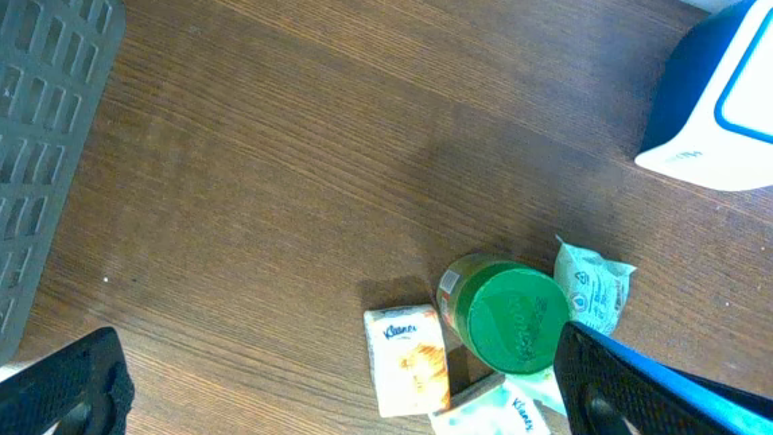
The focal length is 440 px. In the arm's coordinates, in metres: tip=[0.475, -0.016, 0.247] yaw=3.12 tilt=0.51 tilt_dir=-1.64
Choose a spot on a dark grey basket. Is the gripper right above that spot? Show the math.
Dark grey basket: at (16, 11)
Going straight down, the gripper lands at: (332, 255)
Error right in the image ≈ -0.161 m
Error up in the image ≈ 0.131 m
Image right, in the arm's axes = (cos(yaw), sin(yaw)) = (cos(3.12), sin(3.12)) = (-1.000, 0.022)
Image up, in the arm's axes = (-sin(yaw), cos(yaw)) = (-0.022, -1.000)
Move = error right × image right + error up × image up = -0.161 × (-1.000, 0.022) + 0.131 × (-0.022, -1.000) = (0.158, -0.135) m
Goal = tip + move = (0.475, -0.016) + (0.158, -0.135) = (0.633, -0.151) m
Distance to move = √(0.158² + (-0.135)²) = 0.208 m
Lined up (within 0.02 m)? 0.208 ≥ 0.02, so no
